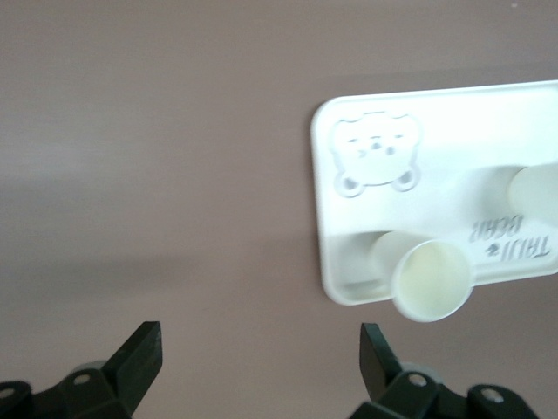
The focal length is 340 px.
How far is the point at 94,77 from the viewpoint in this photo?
0.315 meters

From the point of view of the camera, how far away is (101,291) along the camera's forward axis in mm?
345

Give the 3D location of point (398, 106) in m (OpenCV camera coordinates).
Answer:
(0.122, -0.111, 0.352)

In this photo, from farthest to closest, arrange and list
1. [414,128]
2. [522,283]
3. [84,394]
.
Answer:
[522,283]
[414,128]
[84,394]

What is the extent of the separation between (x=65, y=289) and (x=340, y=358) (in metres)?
0.306

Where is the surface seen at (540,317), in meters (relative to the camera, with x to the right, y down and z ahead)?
(0.322, 0.130, 0.418)

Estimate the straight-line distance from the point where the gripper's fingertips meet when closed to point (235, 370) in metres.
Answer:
0.245

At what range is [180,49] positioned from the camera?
0.321 m

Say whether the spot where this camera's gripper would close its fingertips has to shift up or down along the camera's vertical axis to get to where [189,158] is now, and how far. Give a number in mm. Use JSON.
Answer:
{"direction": "up", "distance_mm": 117}

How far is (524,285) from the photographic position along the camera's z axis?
1.339ft

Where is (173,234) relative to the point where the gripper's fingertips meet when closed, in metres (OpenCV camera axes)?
(-0.100, -0.041, 0.182)

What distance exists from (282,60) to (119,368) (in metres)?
0.306

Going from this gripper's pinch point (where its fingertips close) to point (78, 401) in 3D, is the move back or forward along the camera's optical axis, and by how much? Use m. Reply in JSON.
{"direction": "back", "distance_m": 0.071}

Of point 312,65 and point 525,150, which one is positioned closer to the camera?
point 312,65

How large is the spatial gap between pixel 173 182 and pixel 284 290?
0.163 meters

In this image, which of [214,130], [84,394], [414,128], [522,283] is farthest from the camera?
[522,283]

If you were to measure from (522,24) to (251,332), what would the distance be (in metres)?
0.443

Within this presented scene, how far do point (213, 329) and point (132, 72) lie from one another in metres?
0.272

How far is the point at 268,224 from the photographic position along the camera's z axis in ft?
1.171

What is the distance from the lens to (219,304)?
1.191 feet

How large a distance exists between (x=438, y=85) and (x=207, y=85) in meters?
0.241

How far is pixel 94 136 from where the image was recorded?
32.3cm

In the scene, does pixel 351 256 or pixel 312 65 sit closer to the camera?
pixel 312 65

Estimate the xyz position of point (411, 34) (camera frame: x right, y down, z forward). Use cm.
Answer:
(13.5, -18.5, 34.7)

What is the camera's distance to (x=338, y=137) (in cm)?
34.9

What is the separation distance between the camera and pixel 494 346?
0.416 metres

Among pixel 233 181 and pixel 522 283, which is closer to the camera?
pixel 233 181
